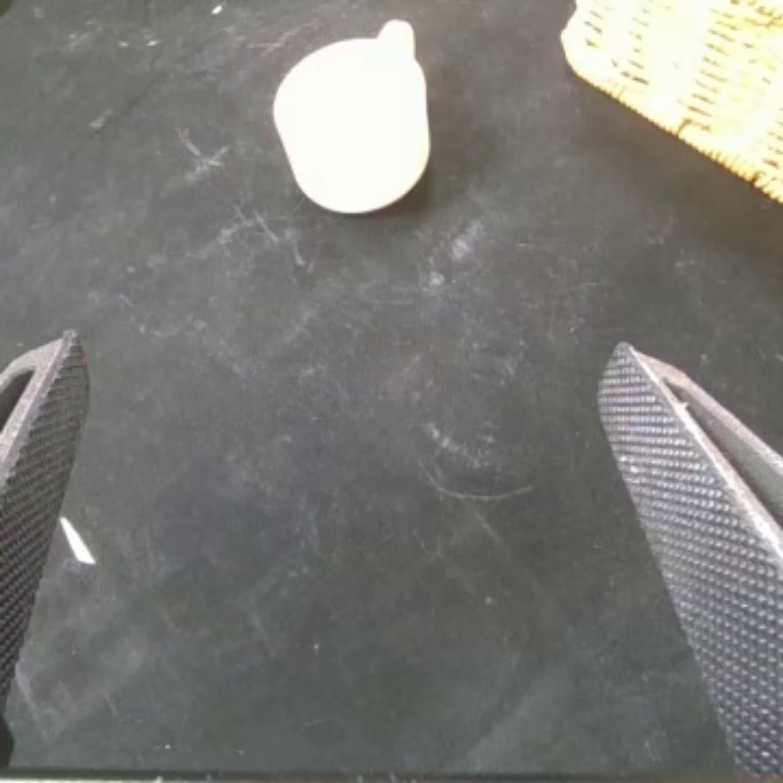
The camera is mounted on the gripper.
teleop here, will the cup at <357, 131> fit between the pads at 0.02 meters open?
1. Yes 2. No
2
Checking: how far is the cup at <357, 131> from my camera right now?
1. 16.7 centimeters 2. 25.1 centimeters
2
